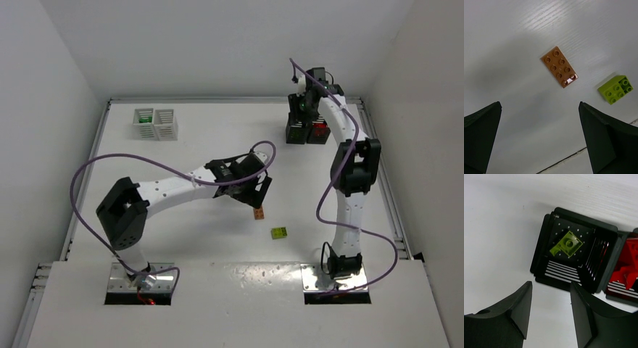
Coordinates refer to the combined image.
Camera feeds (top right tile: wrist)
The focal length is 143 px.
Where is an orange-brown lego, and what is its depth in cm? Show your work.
Location: (559, 66)
Edges: (548, 52), (570, 83)
Apparent span = √((570 - 548)² + (83 - 52)²) = 38 px
Physical span ≈ 6.3 cm
Depth = focal length · physical span / apparent span = 143 · 6.3 / 38 = 23.7 cm
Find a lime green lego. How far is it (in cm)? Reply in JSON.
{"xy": [615, 89], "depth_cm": 23.6}
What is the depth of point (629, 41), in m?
0.234
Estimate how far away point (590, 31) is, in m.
0.222
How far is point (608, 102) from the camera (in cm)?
26.9
